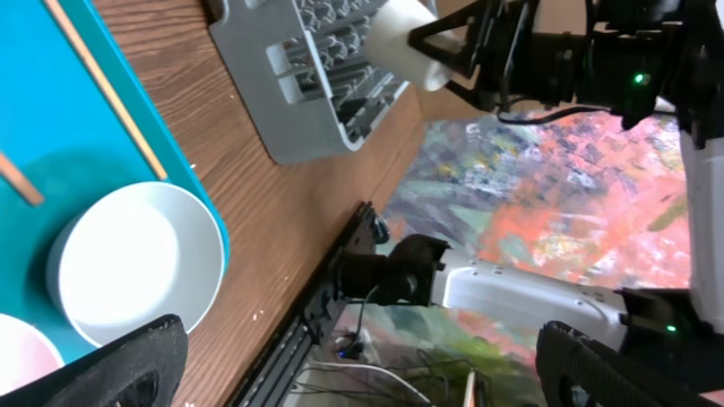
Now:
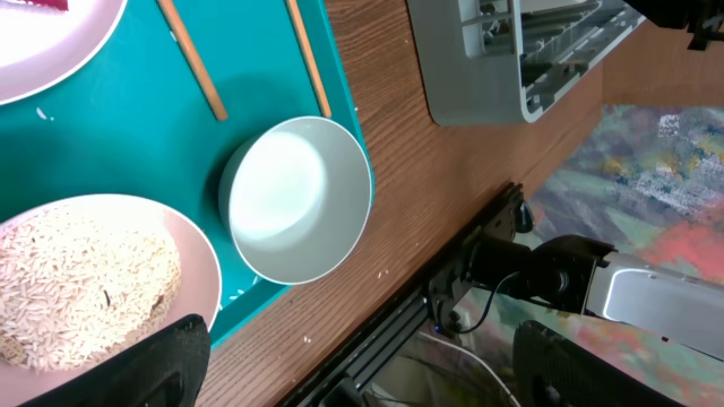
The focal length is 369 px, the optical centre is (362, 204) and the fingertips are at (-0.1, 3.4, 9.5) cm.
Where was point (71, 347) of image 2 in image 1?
out of view
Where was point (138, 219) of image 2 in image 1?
out of view
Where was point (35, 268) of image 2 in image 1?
out of view
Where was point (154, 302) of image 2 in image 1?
out of view
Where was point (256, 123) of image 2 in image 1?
[81, 199]
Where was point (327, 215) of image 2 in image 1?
[182, 275]
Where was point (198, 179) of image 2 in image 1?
[17, 270]
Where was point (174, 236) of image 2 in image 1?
out of view
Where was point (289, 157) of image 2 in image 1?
[129, 225]
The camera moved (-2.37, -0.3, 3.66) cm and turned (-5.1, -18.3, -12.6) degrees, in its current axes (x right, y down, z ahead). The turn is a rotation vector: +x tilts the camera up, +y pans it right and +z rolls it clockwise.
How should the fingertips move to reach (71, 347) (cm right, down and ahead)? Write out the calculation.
Same point in image 1: out of view, so can't triangulate
Depth ≈ 20.8 cm
Right of the camera ≈ -16.6 cm
Down from the camera ≈ 8.2 cm
From the fingertips = (right, down, depth) - fingertips = (-16.6, 8.2, 20.8) - (-0.1, 3.4, 9.5) = (-16.5, 4.8, 11.3) cm
If I closed now, would that point be between the fingertips? no
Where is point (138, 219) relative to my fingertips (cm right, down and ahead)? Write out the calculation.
Same point in image 1: out of view, so can't triangulate
Depth ≈ 20.5 cm
Right of the camera ≈ -12.6 cm
Down from the camera ≈ 0.8 cm
From the fingertips = (right, down, depth) - fingertips = (-12.6, 0.8, 20.5) - (-0.1, 3.4, 9.5) = (-12.5, -2.6, 11.0) cm
If I closed now, would that point be between the fingertips? no
